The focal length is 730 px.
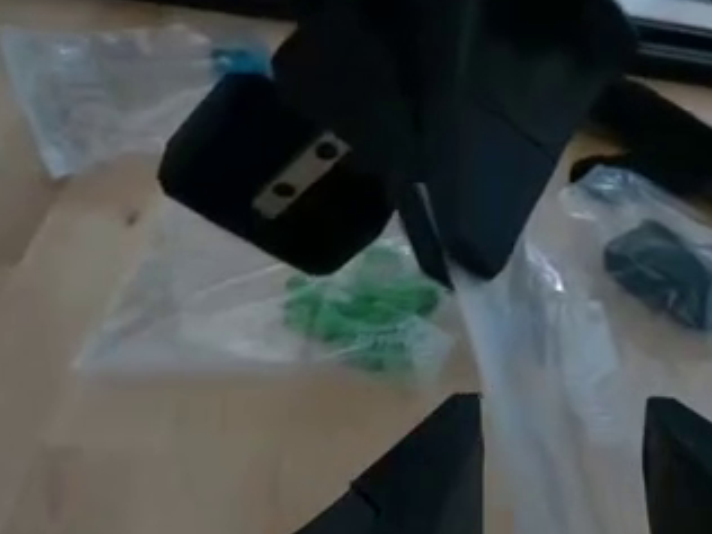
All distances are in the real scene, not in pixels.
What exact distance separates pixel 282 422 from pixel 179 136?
0.125 meters

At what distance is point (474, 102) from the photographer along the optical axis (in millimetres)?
144

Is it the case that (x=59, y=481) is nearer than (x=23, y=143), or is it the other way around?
(x=59, y=481)

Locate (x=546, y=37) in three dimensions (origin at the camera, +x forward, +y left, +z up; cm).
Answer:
(16.2, -4.3, 5.2)

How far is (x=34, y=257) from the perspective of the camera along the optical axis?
0.357 meters

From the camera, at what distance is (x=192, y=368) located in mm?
314

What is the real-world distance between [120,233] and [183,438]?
124 millimetres

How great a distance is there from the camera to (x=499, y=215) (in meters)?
0.135

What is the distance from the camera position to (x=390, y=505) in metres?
0.070

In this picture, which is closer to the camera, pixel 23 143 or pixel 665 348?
pixel 665 348

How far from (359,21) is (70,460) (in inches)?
7.73

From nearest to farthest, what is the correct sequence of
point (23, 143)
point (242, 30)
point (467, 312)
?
point (467, 312) → point (23, 143) → point (242, 30)

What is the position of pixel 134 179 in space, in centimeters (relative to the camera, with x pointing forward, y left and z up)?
(40.5, 11.1, 4.5)

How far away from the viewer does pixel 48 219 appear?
377 mm

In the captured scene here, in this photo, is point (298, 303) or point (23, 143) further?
point (23, 143)

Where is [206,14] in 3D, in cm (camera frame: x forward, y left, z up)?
(55.2, 10.2, 17.8)

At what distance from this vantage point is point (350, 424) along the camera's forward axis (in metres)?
0.298

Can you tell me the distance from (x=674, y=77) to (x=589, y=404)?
35.5 centimetres

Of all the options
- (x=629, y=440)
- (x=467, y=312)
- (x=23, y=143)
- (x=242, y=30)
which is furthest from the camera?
(x=242, y=30)

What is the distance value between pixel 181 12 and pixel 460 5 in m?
0.445

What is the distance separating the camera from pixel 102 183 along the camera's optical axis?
15.73 inches

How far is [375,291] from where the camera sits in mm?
347

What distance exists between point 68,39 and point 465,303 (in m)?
0.445
